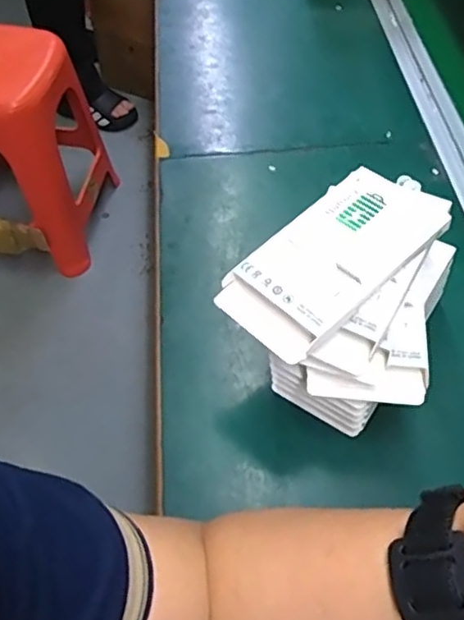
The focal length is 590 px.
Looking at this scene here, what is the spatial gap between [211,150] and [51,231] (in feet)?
2.58

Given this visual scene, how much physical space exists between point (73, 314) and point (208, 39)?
31.34 inches

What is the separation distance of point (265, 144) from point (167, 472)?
365mm

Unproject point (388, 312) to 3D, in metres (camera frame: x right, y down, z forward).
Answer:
(0.101, 0.001, 0.388)

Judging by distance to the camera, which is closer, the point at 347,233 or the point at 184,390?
the point at 347,233

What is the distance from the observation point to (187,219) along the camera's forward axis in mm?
566

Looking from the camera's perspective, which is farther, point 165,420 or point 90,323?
point 90,323

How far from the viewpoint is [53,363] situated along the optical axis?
1.32 metres

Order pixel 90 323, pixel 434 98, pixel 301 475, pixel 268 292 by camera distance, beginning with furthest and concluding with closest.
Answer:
pixel 90 323, pixel 434 98, pixel 301 475, pixel 268 292

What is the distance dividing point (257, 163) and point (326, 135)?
86 mm

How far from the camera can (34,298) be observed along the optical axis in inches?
54.64

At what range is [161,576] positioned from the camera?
0.29m

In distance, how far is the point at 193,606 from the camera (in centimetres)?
29.6

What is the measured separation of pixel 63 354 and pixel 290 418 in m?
0.97

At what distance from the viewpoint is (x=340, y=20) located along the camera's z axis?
30.98 inches

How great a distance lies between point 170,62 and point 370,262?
0.45 meters

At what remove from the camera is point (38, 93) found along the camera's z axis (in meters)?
1.10

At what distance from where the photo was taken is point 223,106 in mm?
677

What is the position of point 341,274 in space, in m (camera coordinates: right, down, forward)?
(0.071, -0.023, 0.384)

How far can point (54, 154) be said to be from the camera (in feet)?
3.95

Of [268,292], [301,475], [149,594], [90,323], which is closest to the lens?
[149,594]

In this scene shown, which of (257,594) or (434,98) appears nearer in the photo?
(257,594)

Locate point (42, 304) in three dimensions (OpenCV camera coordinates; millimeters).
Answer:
(-452, -14, 1387)
